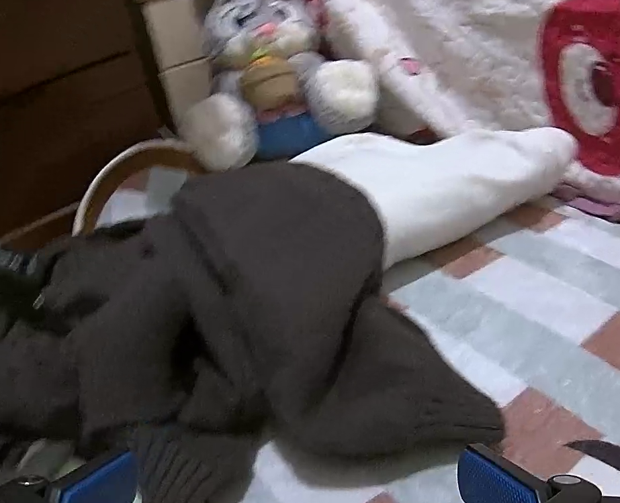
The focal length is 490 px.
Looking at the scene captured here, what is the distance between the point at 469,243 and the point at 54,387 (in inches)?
16.31

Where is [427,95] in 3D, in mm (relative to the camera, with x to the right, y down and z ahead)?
(182, -249, 747)

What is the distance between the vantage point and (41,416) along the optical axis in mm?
301

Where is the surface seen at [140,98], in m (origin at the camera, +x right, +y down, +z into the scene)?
(-0.240, -0.230, 0.677)

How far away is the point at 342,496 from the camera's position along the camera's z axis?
268 mm

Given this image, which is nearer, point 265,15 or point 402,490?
point 402,490

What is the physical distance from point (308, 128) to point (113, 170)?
32.2 cm

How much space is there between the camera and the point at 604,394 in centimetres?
29.8

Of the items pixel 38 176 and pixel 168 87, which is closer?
pixel 38 176

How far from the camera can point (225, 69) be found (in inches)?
32.35

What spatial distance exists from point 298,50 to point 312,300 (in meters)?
0.599

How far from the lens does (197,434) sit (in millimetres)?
320

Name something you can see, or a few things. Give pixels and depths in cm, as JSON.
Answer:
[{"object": "white folded garment", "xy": [445, 182], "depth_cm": 47.9}, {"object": "bear-print blanket", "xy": [606, 41], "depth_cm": 46.2}, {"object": "plush rabbit", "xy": [263, 68], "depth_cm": 74.1}, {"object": "wooden cabinet", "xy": [21, 74], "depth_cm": 57.6}, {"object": "ribbed cuff", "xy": [183, 483], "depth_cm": 28.2}]

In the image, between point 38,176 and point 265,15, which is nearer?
point 38,176

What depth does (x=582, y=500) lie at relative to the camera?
0.074 m

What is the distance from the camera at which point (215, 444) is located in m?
0.313

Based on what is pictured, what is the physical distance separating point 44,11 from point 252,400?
1.965ft

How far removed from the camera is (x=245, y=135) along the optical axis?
75.3 centimetres
